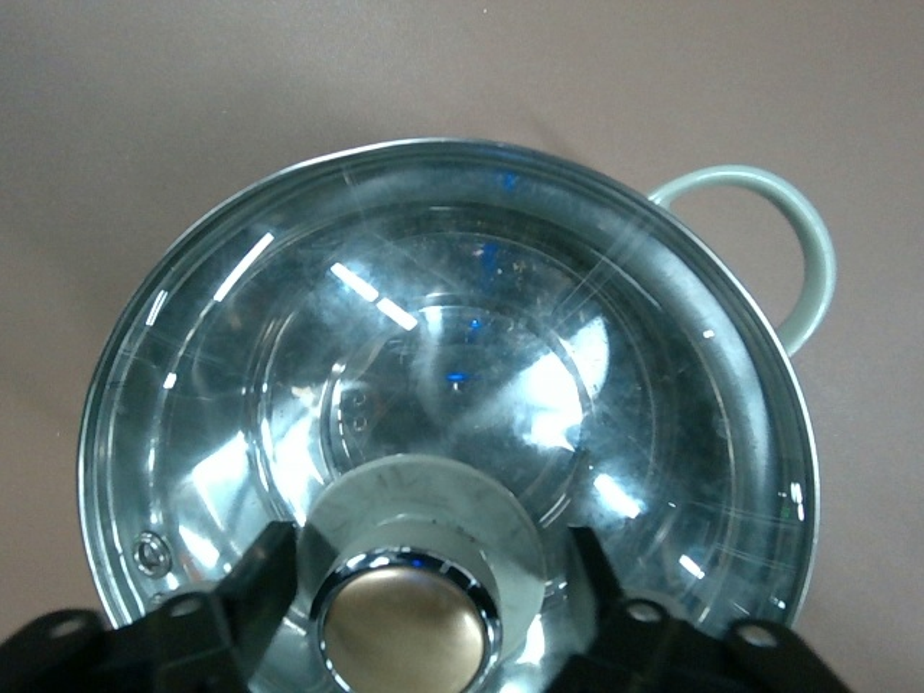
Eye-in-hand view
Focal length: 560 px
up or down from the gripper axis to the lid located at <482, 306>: up
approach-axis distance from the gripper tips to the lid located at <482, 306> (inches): 3.0
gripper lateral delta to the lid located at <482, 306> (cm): 1.7 right
